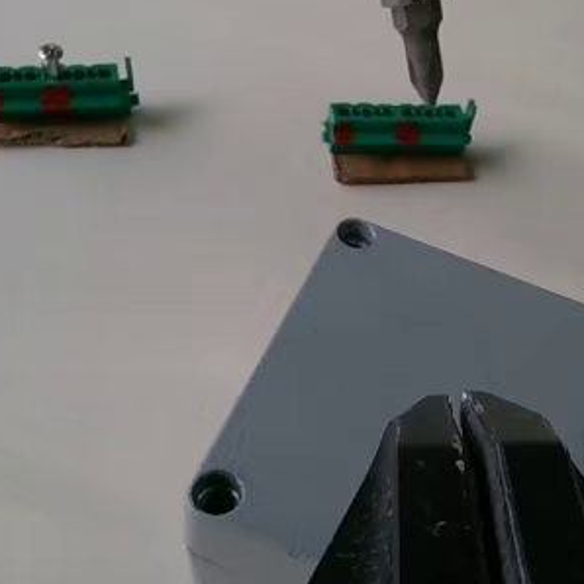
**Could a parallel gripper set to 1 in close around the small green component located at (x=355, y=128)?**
Yes

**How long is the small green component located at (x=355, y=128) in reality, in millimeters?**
47 mm

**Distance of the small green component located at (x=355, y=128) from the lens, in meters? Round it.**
0.24 m

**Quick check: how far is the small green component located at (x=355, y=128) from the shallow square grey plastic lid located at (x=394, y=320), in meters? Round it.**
0.11 m

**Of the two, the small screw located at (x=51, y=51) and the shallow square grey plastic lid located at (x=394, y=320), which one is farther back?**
The small screw

